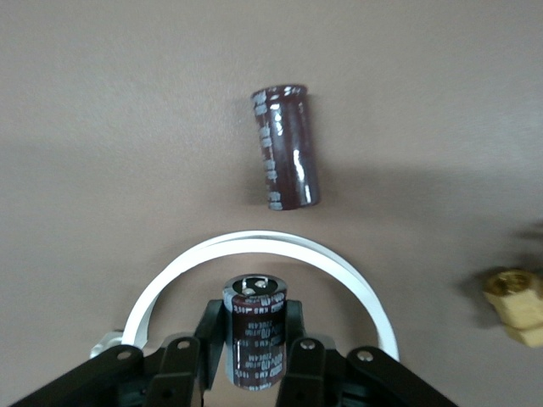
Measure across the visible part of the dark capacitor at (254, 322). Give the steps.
True size ≈ 5.4 cm
Opposite edges: (254, 274), (254, 390)
Apparent size = 390 − 274 = 116 px
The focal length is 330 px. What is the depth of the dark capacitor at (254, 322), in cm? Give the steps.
Distance = focal length × true size / apparent size = 330 × 5.4 / 116 = 15.4 cm
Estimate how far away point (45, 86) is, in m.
0.191
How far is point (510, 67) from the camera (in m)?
0.176
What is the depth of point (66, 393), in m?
0.091
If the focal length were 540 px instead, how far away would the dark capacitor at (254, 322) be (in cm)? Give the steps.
Distance = focal length × true size / apparent size = 540 × 5.4 / 116 = 25.1 cm
